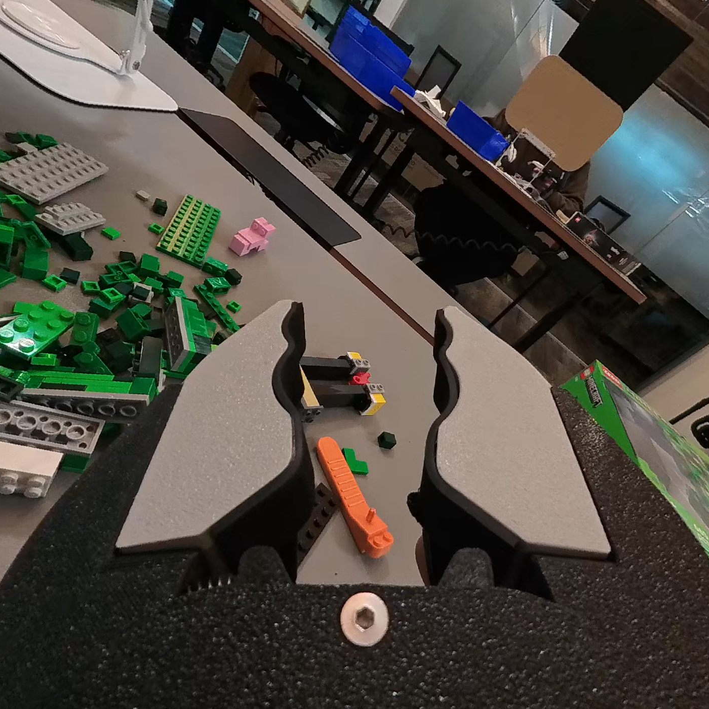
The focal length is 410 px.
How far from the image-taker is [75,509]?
2.69 inches

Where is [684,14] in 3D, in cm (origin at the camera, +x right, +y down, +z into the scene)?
(236.0, -242.9, 271.8)

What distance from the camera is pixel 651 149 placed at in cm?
297.0

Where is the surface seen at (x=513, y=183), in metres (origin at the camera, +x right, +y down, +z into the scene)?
(0.590, -0.631, 1.453)

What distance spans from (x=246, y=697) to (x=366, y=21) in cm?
215.7

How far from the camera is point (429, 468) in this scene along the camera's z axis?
0.07 meters

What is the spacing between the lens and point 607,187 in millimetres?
3162

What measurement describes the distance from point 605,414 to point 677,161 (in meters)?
3.67

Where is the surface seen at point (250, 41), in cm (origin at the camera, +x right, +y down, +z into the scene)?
(-64.8, -198.0, 251.0)

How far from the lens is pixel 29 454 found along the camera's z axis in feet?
0.50

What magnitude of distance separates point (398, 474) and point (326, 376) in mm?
84

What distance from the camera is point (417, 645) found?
0.158 feet

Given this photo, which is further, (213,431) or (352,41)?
(352,41)

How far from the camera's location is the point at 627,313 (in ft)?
11.37

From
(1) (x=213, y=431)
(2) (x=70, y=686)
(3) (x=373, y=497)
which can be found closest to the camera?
(2) (x=70, y=686)

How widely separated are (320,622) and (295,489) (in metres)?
0.02

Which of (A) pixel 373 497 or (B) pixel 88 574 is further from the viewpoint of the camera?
(A) pixel 373 497

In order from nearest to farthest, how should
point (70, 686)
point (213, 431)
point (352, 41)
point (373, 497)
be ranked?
point (70, 686) < point (213, 431) < point (373, 497) < point (352, 41)

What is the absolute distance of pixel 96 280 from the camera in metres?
0.24

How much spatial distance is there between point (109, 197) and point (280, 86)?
230.3cm

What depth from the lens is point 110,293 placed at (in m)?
0.23

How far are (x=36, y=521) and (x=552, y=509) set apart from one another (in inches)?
6.95
